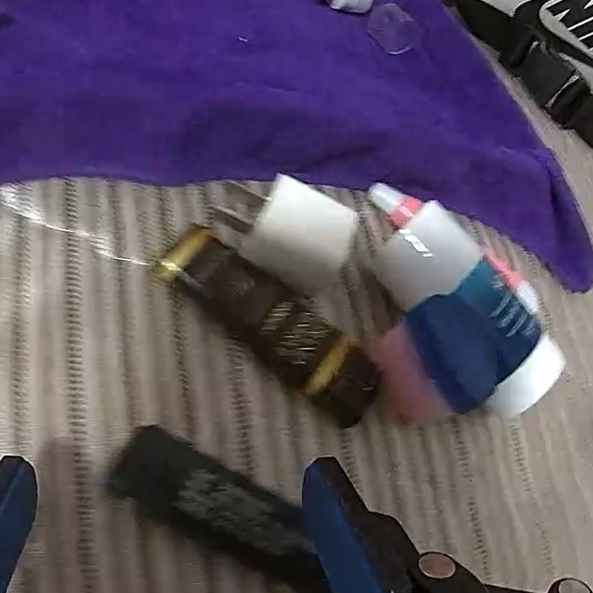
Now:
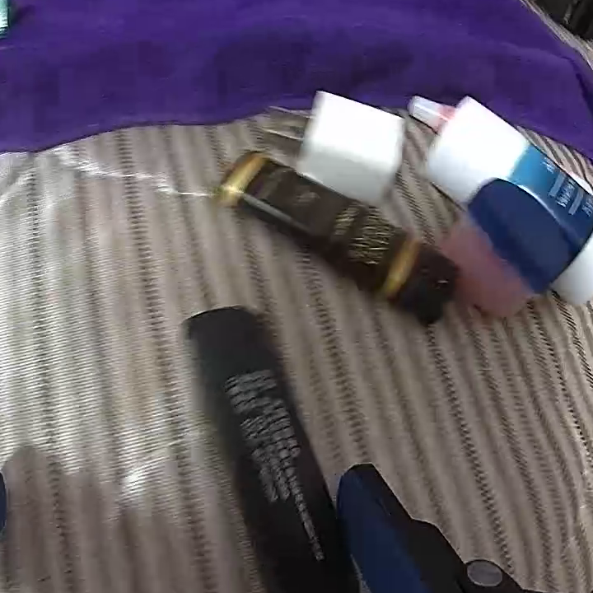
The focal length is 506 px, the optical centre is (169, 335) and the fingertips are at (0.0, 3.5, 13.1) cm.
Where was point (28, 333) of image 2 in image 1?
out of view
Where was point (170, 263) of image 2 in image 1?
[97, 333]
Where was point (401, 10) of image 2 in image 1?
[387, 81]
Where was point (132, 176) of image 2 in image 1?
[73, 232]
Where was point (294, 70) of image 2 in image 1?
[262, 142]
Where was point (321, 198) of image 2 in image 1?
[259, 288]
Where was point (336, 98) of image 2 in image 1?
[296, 183]
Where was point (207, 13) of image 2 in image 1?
[186, 55]
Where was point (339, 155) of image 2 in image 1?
[286, 245]
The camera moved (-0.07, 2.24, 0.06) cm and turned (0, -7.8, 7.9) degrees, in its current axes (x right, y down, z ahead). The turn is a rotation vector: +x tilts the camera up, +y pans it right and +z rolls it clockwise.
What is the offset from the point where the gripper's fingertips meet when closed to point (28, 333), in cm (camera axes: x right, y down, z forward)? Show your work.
Same point in image 1: out of view, so can't triangulate
Depth ≈ 13.9 cm
Right of the camera = (x − centre x) × depth / focal length = (28 − 169) × 13.9 / 506 = -3.9 cm
Down from the camera = (y − centre y) × depth / focal length = (333 − 335) × 13.9 / 506 = -0.1 cm
Offset = (right, down, depth) − fingertips = (-3.9, -0.1, 13.9) − (0.0, 3.5, 13.1) = (-3.9, -3.6, 0.8) cm
Between the fingers? no
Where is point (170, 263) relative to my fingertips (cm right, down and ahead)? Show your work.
Same point in image 1: (97, 333)
Lens distortion: small
Without the rotation = (97, 333) rotated by (0, 7.8, -7.9) degrees = (167, 338)
Disparity in y = 338 − 263 = 75 px
Pixels from centre = 338 − 335 = 3 px
Depth = (focal length × move down − pixels from centre × move ahead) / disparity = (506 × 2.24 − 3 × 0.06) / 75 = (1133.44 − 0.18) / 75 = 1133.26 / 75 = 15.1 cm
Right of the camera = (x − centre x) × depth / focal length = (170 − 169) × 15.1 / 506 = 0.0 cm
Down from the camera = (y − centre y) × depth / focal length = (263 − 335) × 15.1 / 506 = -2.1 cm
Offset = (right, down, depth) − fingertips = (0.0, -2.1, 15.1) − (0.0, 3.5, 13.1) = (0.0, -5.6, 2.0) cm
Between the fingers? no
